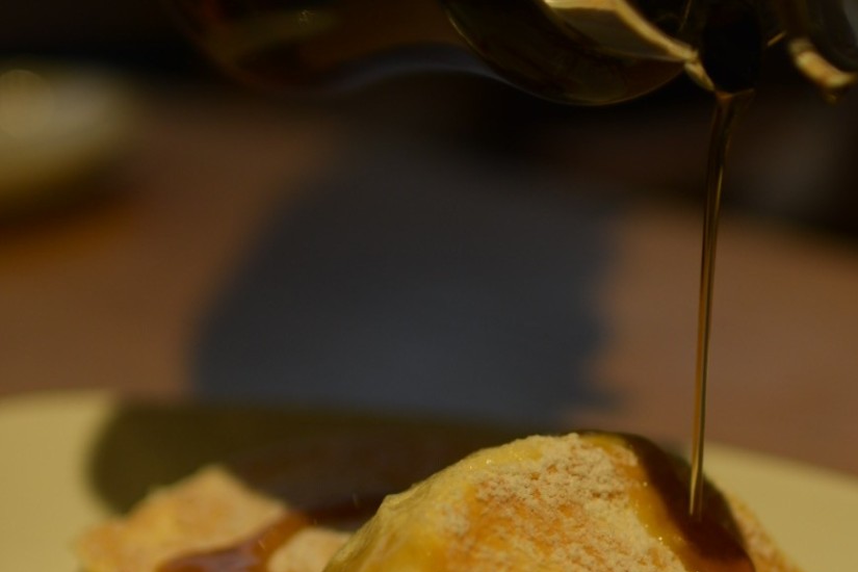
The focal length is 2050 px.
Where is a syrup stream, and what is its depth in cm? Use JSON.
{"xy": [710, 254], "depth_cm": 29.4}
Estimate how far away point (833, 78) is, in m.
0.27
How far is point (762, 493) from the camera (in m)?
0.36
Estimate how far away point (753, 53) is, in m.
0.28
